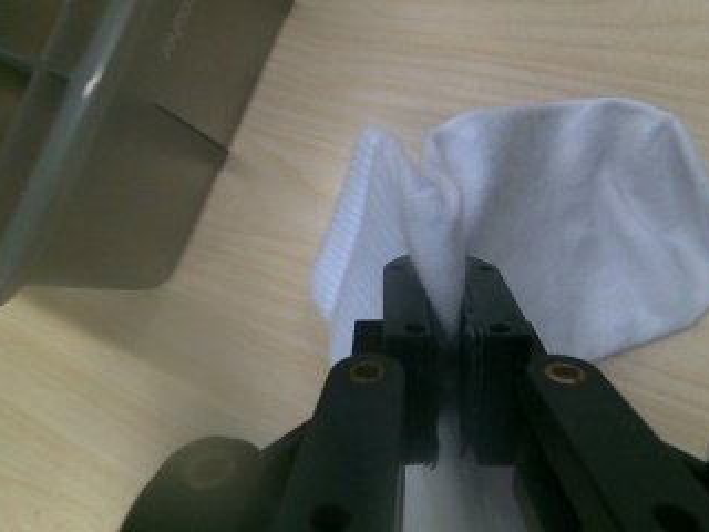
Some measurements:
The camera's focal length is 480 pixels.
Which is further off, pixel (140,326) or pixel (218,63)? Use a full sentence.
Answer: As for pixel (140,326) and pixel (218,63), the farther away is pixel (140,326).
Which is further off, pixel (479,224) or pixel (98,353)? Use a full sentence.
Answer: As for pixel (479,224) and pixel (98,353), the farther away is pixel (98,353).
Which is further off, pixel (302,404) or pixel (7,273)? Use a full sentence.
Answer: As for pixel (302,404) and pixel (7,273), the farther away is pixel (302,404).
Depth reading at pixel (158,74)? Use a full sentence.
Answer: From where the picture was taken, pixel (158,74) is about 0.17m away.
